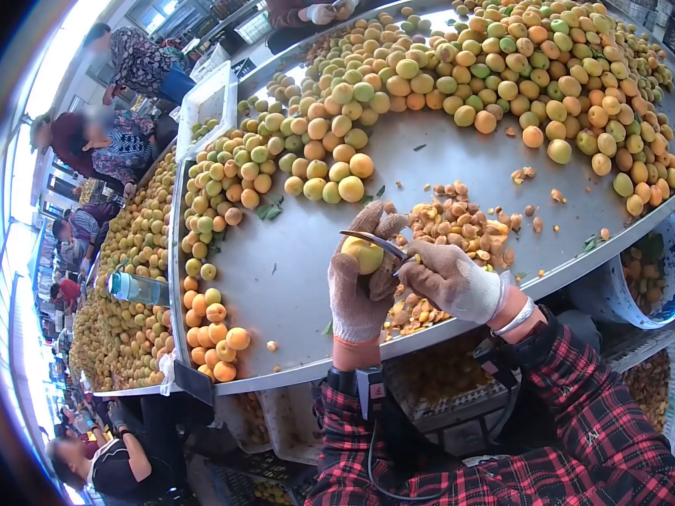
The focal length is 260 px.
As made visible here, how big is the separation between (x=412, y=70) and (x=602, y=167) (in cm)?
44.0

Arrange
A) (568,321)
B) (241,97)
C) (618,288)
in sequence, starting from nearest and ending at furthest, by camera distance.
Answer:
(568,321), (618,288), (241,97)

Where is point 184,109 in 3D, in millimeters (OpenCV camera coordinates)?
(-692, -610, 856)

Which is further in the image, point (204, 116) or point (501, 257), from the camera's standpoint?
point (204, 116)

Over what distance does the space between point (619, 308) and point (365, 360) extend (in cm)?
56.0

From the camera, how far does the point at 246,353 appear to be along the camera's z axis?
0.56 meters

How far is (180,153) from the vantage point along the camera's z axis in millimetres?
822

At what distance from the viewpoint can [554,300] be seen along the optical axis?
0.59 meters

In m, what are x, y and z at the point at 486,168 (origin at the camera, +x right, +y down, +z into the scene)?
(0.282, -0.169, 0.425)

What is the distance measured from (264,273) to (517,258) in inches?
20.23

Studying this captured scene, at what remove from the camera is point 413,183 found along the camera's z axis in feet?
1.54

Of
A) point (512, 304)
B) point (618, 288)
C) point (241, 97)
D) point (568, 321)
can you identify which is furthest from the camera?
point (241, 97)

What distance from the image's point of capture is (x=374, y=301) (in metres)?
0.30

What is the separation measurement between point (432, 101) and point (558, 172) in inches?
12.18

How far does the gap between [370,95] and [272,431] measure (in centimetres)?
111.1

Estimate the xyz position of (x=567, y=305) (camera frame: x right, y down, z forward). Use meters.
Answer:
(0.693, 0.164, 0.552)

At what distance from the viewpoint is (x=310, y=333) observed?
48.8 cm

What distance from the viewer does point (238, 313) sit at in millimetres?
583

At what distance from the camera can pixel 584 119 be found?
0.970ft

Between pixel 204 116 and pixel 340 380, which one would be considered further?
pixel 204 116

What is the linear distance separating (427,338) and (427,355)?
39.7 cm

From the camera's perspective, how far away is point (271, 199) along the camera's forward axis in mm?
618

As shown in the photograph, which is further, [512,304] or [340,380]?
[340,380]
